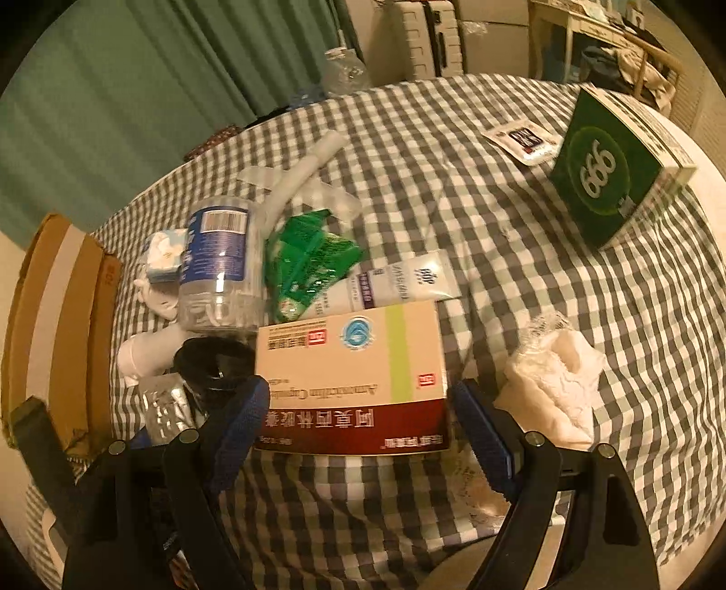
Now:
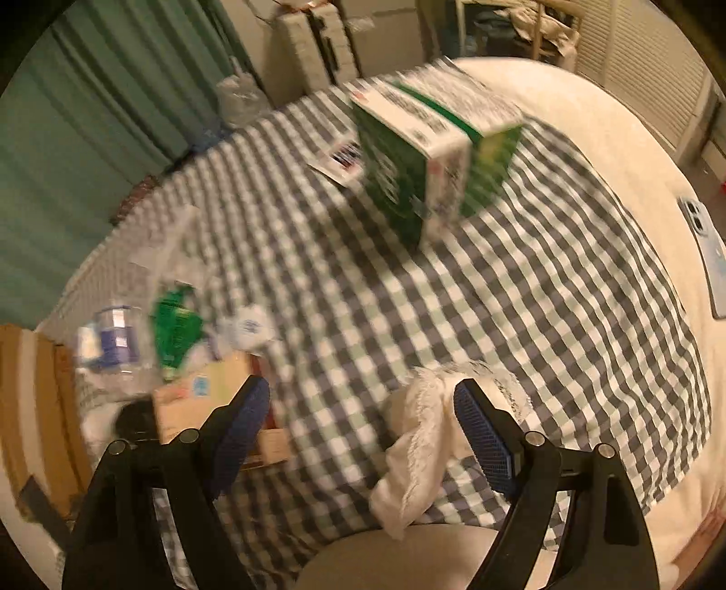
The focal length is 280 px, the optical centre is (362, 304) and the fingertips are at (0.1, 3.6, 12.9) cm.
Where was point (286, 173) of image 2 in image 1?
[459, 136]
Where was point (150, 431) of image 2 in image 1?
[229, 377]
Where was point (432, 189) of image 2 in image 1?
[648, 197]
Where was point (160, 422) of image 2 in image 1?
[264, 371]
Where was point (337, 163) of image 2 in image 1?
[516, 142]
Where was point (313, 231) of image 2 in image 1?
[495, 198]
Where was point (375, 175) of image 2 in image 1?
[569, 166]
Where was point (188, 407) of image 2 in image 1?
[329, 358]
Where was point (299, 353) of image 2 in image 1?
[492, 320]
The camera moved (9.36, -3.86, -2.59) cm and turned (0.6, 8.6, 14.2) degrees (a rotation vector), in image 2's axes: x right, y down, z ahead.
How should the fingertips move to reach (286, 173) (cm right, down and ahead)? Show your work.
Same point in image 1: (459, 136)
Lens distortion: too large to triangulate
Depth ≈ 25.2 cm
Right of the camera ≈ -7.6 cm
Down from the camera ≈ -13.1 cm
From the fingertips = (right, down, depth) - fingertips = (-7.6, -13.1, 25.2) - (0.1, 3.6, 12.9) = (-7.7, -16.7, 12.3) cm
Between the fingers? no
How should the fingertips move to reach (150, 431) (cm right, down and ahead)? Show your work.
Same point in image 1: (229, 377)
Lens distortion: too large to triangulate
Depth ≈ 17.9 cm
Right of the camera ≈ -19.2 cm
Down from the camera ≈ 11.5 cm
From the fingertips = (right, down, depth) - fingertips = (-19.2, 11.5, 17.9) - (0.1, 3.6, 12.9) = (-19.3, 7.9, 5.0) cm
Between the fingers? no
